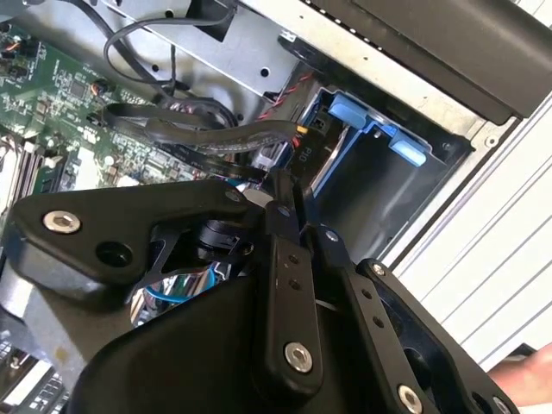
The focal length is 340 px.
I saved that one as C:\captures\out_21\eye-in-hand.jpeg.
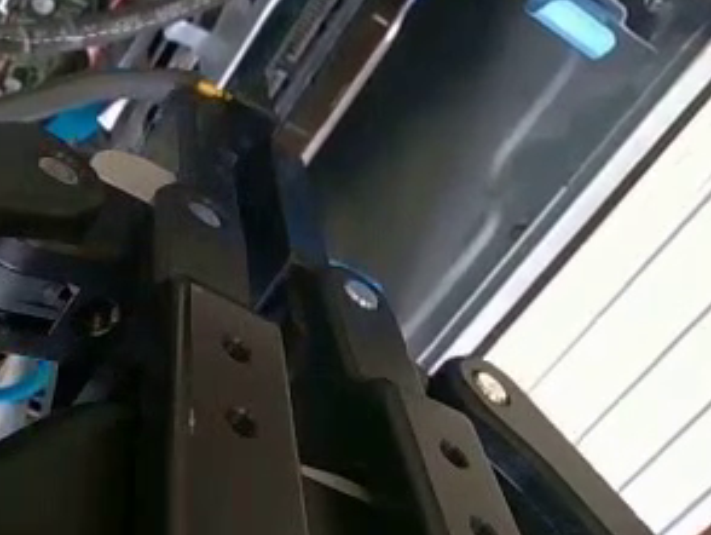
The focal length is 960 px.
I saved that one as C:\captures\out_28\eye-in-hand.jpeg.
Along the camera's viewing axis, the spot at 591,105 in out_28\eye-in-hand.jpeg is 20.6cm out.
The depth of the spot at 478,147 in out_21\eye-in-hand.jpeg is 13.9cm.
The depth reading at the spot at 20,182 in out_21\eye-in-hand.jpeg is 31.3cm.
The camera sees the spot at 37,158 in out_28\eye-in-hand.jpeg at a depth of 10.7cm.
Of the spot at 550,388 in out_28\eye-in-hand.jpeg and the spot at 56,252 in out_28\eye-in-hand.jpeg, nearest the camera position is the spot at 56,252 in out_28\eye-in-hand.jpeg.
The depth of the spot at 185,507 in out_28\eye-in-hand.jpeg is 7.3cm.
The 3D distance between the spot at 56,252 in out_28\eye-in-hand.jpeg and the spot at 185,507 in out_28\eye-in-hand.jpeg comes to 4.0cm.
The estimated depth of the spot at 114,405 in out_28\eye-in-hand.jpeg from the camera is 9.1cm.
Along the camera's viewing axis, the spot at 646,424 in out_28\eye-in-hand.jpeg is 45.6cm out.
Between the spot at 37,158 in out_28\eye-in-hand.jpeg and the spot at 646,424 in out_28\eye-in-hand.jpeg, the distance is 39.4cm.
